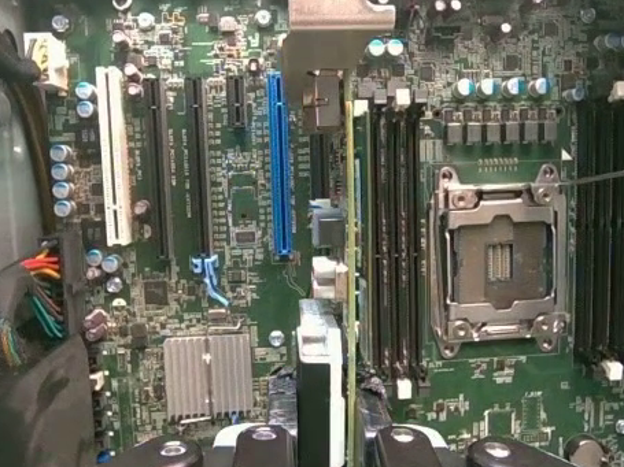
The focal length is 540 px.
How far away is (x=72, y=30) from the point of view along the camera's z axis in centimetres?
25.9

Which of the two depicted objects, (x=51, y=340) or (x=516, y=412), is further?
(x=516, y=412)

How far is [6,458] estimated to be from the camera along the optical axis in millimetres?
176

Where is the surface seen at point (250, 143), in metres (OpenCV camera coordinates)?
(-0.031, -0.046, 0.273)

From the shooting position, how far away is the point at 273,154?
27.1 cm

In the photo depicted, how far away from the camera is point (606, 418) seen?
1.012 feet

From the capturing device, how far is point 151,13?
263 mm

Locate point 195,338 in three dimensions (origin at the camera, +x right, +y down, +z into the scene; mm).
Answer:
(-60, 54, 277)

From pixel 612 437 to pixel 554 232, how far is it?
0.413ft

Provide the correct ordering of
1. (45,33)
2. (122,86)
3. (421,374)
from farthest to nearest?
(421,374) > (122,86) > (45,33)

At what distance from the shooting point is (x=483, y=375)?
0.298 m

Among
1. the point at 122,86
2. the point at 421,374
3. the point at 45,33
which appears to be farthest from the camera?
the point at 421,374

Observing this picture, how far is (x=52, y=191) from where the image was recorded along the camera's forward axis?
25.9cm

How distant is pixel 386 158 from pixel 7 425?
200mm

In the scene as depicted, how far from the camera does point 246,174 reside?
27.5 cm

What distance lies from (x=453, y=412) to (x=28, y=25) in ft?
0.975

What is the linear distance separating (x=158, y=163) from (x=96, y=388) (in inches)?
4.67

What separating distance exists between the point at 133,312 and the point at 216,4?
0.162 metres

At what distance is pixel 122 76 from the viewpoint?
26.3 centimetres

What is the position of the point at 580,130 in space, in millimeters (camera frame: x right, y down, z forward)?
(142, -55, 288)

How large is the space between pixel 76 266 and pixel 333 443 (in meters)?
0.184

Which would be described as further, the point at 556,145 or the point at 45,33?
the point at 556,145
